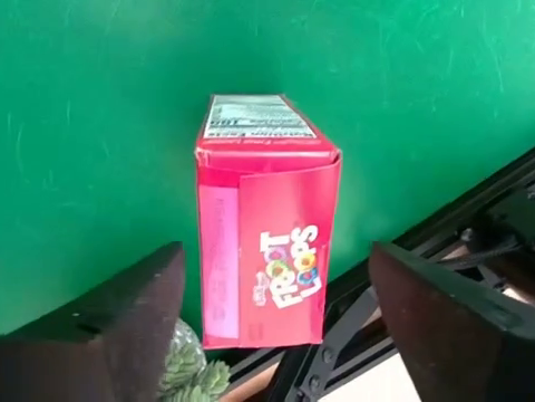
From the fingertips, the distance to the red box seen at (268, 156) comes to 33 millimetres.
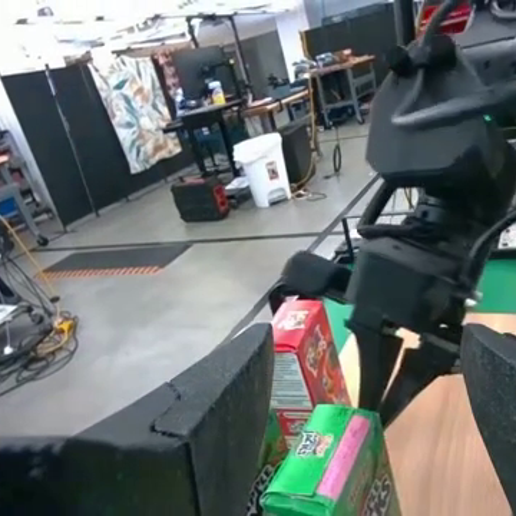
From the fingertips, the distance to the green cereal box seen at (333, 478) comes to 158 millimetres.
